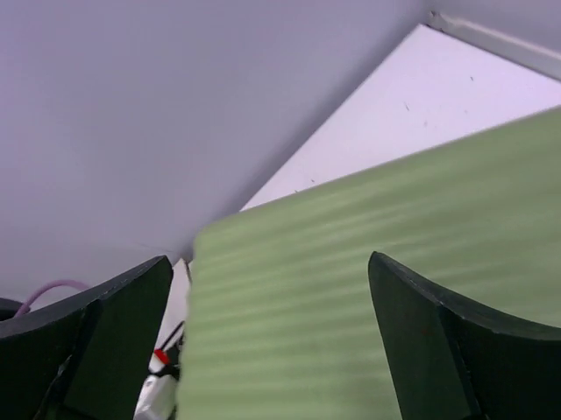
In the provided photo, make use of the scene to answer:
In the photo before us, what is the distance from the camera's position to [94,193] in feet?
2.09

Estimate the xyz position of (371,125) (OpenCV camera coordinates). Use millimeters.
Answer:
(156, -161, 600)

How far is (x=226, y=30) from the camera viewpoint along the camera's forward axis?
0.53 meters

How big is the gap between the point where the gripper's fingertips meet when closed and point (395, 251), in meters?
0.12

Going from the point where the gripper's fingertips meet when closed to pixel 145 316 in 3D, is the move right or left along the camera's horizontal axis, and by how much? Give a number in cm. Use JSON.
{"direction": "left", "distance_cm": 4.0}

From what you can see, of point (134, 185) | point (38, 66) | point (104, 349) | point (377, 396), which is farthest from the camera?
point (134, 185)

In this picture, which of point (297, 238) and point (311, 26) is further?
point (311, 26)

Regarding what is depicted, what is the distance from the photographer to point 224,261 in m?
0.34

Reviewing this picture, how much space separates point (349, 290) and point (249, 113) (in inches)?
18.55

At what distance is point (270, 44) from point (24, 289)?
0.71m

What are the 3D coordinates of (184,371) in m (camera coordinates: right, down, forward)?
(-0.089, 0.140, 0.311)

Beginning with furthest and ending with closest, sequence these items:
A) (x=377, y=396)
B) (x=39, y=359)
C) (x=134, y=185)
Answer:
1. (x=134, y=185)
2. (x=377, y=396)
3. (x=39, y=359)

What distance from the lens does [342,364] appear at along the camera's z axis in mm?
229

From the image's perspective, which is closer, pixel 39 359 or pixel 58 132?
pixel 39 359

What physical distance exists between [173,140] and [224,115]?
10.5cm

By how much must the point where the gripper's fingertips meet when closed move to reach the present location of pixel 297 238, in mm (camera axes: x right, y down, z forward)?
(19, -1, 145)

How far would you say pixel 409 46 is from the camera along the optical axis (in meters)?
0.61

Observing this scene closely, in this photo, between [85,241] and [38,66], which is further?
[85,241]

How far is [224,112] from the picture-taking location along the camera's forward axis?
2.027 ft

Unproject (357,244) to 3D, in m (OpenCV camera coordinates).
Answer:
(0.057, 0.021, 0.259)

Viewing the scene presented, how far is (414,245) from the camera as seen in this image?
0.765 ft

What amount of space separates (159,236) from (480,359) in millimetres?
767

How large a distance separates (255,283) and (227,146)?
42.5 cm

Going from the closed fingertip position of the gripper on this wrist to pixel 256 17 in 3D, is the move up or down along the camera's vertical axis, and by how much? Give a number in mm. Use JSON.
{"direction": "up", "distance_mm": 332}

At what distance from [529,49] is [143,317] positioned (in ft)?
1.99

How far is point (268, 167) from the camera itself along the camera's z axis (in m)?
0.73

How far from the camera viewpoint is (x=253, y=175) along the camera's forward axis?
736 millimetres
